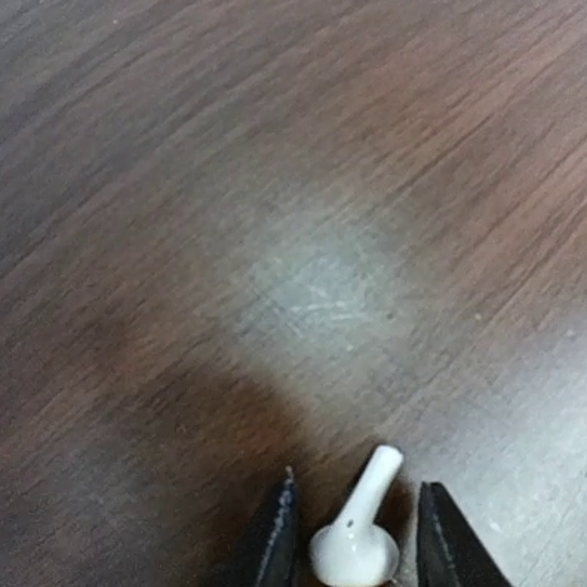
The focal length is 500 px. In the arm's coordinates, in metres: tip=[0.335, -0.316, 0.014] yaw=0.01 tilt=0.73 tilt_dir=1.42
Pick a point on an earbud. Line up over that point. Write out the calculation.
Earbud: pixel (356, 553)
Where the gripper would land: (358, 504)
Offset right in the image ≈ -0.001 m
Offset up in the image ≈ -0.009 m
Image right, in the arm's axes = (cos(yaw), sin(yaw)) = (cos(0.01), sin(0.01)) = (1.000, 0.010)
Image up, in the arm's axes = (-sin(yaw), cos(yaw)) = (-0.010, 1.000)
Move = offset right × image right + offset up × image up = -0.001 × (1.000, 0.010) + (-0.009) × (-0.010, 1.000) = (-0.001, -0.009) m
Target = tip + move = (0.335, -0.316) + (-0.001, -0.009) = (0.334, -0.325) m
Length of the move = √((-0.001)² + (-0.009)²) = 0.009 m
Lined up before moving (within 0.02 m)? 0.009 < 0.02, so yes
